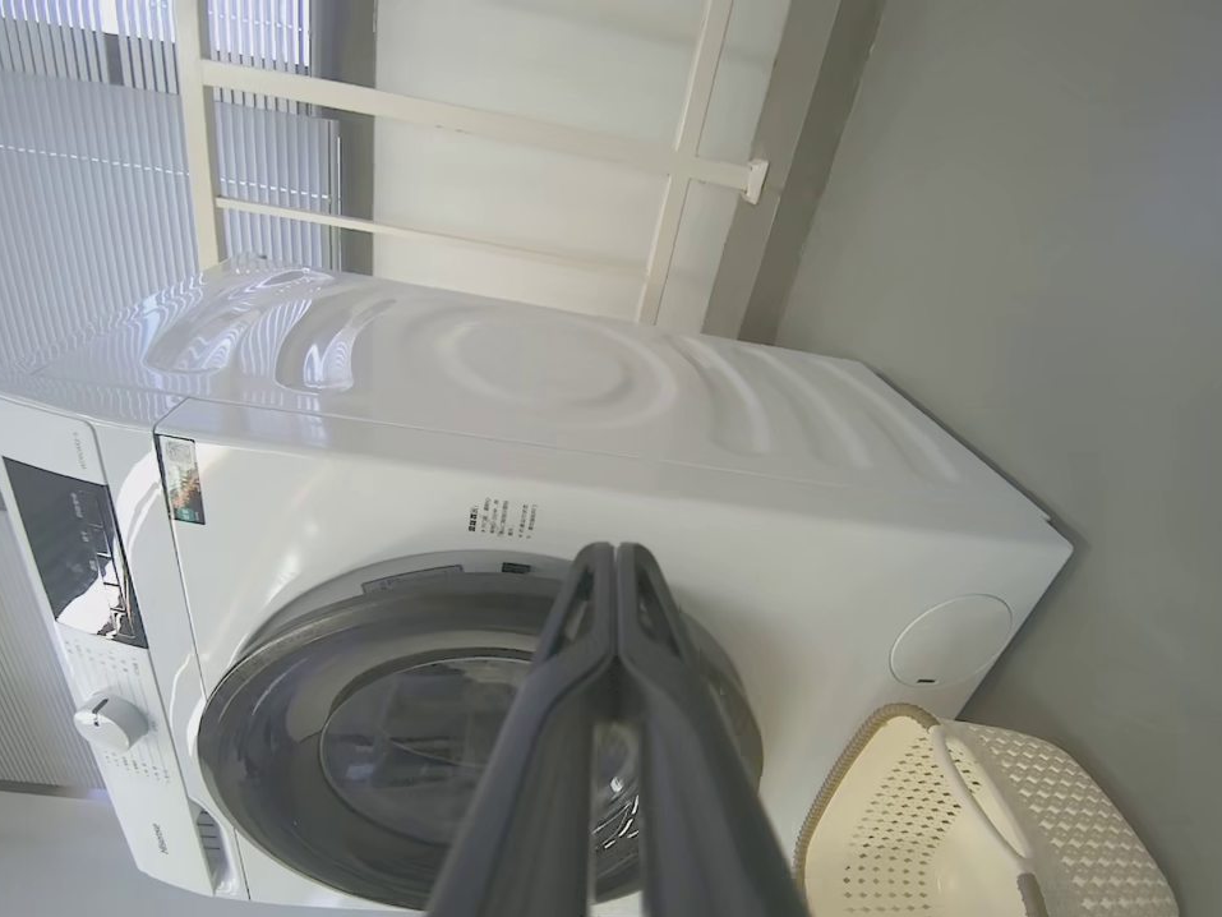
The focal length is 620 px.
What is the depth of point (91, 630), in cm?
44.3
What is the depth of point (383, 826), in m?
0.564
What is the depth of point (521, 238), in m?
1.105
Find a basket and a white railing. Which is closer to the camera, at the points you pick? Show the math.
Basket: at (1037, 847), depth ~ 36.1 cm
White railing: at (208, 74), depth ~ 83.7 cm
Compare the depths: 36.1 < 83.7
Closer: basket
